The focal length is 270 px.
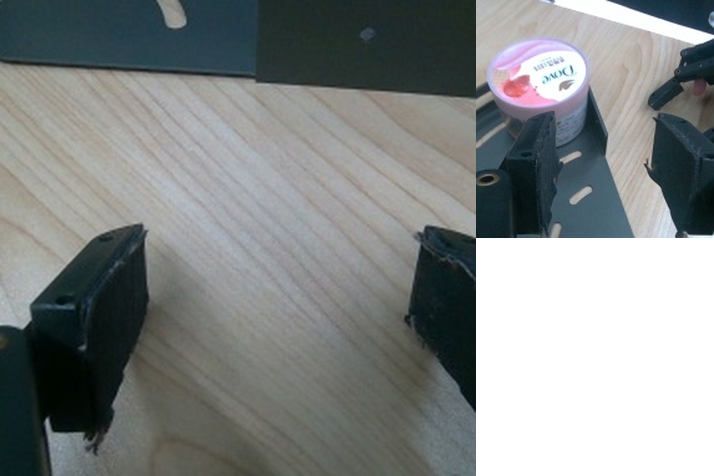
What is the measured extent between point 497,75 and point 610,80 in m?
0.152

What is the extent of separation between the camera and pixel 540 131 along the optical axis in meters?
0.091

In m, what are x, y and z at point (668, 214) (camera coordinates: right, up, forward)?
(0.067, -0.088, 0.248)

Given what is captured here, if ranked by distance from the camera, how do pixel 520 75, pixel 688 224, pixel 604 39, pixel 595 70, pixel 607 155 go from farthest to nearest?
pixel 604 39 > pixel 595 70 > pixel 607 155 > pixel 520 75 > pixel 688 224

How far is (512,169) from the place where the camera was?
0.074 meters

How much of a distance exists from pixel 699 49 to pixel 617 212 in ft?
0.630

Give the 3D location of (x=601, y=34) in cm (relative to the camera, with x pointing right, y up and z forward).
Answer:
(0.9, 12.8, 41.3)

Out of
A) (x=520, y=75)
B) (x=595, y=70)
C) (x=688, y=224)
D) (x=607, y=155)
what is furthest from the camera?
(x=595, y=70)

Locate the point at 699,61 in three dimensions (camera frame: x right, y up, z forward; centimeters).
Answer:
(11.0, 6.0, 29.3)

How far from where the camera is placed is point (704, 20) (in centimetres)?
116.5

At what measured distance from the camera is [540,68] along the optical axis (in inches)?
10.07

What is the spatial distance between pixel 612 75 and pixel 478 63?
0.183 metres

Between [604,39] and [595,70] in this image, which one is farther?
[604,39]

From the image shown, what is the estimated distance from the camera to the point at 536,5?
0.454m

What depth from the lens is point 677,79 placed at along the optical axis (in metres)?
0.307

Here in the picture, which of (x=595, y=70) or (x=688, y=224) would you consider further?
(x=595, y=70)

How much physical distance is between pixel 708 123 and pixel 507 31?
311mm

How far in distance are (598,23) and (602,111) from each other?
18.0 cm

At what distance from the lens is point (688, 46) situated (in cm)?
40.2

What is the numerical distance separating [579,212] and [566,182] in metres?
0.032

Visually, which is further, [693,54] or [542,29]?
[542,29]

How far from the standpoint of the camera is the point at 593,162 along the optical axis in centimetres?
27.5

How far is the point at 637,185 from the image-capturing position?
26.5 cm
